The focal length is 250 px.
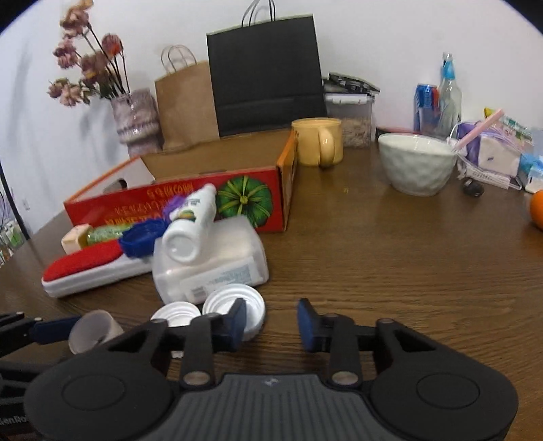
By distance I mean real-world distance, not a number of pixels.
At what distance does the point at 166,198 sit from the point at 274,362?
0.660 ft

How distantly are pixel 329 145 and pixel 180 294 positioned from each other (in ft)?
1.047

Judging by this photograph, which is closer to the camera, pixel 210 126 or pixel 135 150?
pixel 210 126

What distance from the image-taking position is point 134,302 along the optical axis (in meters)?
0.201

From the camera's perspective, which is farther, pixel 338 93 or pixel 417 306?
pixel 338 93

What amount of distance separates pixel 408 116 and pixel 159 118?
706 mm

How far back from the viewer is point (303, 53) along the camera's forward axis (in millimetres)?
418

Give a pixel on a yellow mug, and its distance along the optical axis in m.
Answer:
(317, 141), 0.406 m

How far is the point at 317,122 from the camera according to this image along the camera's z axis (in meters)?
0.444

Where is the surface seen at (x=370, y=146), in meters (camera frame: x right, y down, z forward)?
(0.229, -0.232, 0.533)

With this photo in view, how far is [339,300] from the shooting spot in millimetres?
180

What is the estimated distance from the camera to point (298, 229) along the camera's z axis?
26.7 cm

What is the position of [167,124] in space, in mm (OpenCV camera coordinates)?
(-304, -347, 624)

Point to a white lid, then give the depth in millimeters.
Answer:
[221,302], 165 millimeters

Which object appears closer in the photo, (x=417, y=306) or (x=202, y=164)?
(x=417, y=306)

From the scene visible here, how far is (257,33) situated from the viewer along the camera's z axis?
1.337 ft

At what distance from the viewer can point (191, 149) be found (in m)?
0.460

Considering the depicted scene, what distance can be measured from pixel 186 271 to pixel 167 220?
0.096 m

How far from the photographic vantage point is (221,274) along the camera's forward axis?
17.5 cm
